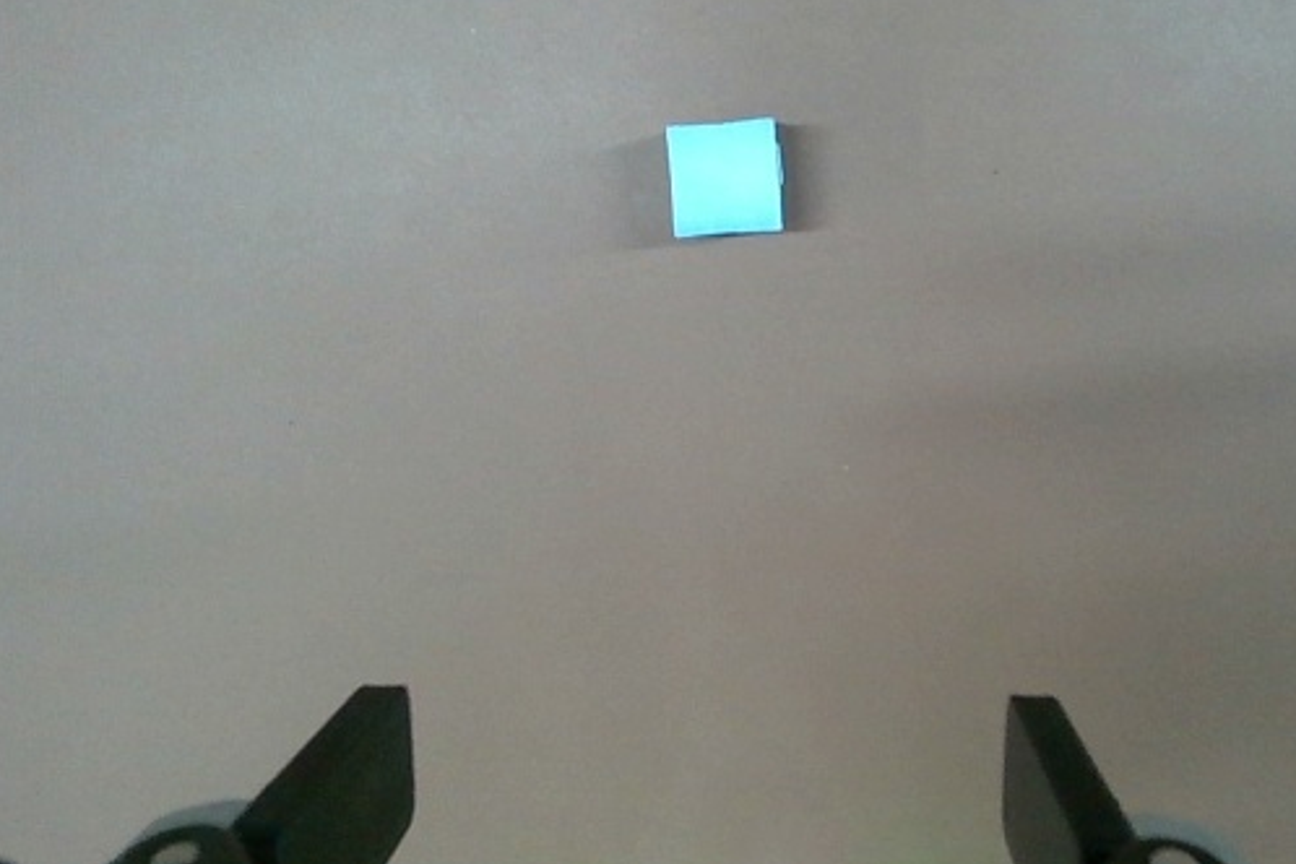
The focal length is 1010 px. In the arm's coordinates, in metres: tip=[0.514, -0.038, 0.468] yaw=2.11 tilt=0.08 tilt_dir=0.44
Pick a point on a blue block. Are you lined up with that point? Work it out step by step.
Blue block: at (727, 165)
Going straight down, the gripper lands at: (762, 350)
Gap right in the picture ≈ -0.016 m
Gap up in the picture ≈ 0.110 m
Picture right, in the arm's axes = (cos(yaw), sin(yaw)) = (cos(2.11), sin(2.11)) = (-0.513, 0.858)
Picture up, in the arm's axes = (-sin(yaw), cos(yaw)) = (-0.858, -0.513)
Move = gap right · picture right + gap up · picture up = -0.016 · (-0.513, 0.858) + 0.110 · (-0.858, -0.513) = (-0.086, -0.070) m
New position = tip + move = (0.514, -0.038) + (-0.086, -0.070) = (0.428, -0.108) m
Distance to move = √((-0.086)² + (-0.070)²) = 0.111 m
Lined up (within 0.02 m)? 0.111 ≥ 0.02, so no
